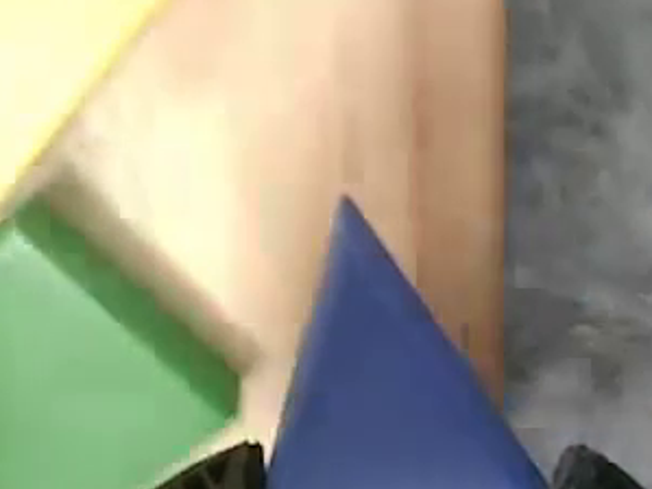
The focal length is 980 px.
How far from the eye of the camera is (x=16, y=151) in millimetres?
114

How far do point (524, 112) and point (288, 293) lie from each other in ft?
0.121

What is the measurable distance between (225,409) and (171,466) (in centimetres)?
1.2

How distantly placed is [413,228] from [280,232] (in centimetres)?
1.7

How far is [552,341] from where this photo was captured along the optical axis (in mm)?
129

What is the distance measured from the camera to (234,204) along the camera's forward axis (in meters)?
0.121

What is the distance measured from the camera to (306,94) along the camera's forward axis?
115 mm

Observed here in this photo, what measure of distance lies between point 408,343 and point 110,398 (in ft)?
0.131

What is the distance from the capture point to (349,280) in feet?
0.367

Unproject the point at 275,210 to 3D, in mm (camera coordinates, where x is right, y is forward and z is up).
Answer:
(-6, 121, 4)

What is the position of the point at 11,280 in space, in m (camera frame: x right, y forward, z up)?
(-0.037, 0.118, -0.004)

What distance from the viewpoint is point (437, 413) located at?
0.110 metres

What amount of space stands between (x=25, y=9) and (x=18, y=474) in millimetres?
60

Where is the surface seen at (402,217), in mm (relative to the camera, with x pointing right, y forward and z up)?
(9, 116, 3)

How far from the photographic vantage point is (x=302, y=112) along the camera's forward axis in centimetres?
11.6

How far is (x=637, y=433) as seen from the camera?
0.134 m

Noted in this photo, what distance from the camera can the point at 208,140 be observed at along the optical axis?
0.118 metres

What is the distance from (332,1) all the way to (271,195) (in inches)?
0.95
